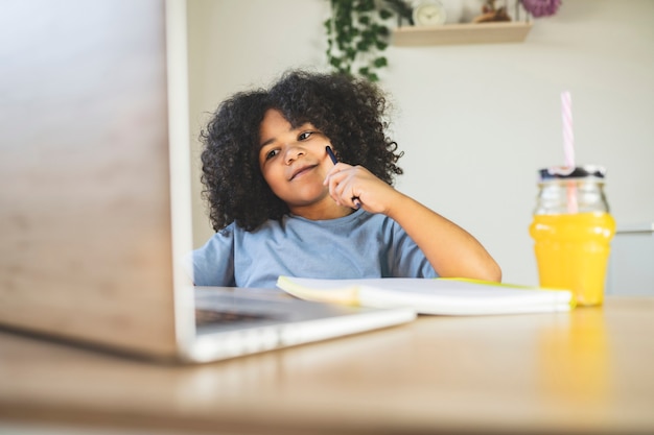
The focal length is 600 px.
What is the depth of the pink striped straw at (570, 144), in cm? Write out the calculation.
Edges: (565, 90), (572, 213)
Physical span ≈ 12.9 cm
Apparent span = sqrt((572 - 565)^2 + (213 - 90)^2) = 123 px
Depth = focal length * physical span / apparent span = 600 * 12.9 / 123 = 62.9 cm
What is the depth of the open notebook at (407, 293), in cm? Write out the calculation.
Edges: (285, 291), (572, 293)
Physical span ≈ 24.8 cm
Apparent span = sqrt((572 - 285)^2 + (293 - 291)^2) = 287 px
Depth = focal length * physical span / apparent span = 600 * 24.8 / 287 = 51.8 cm
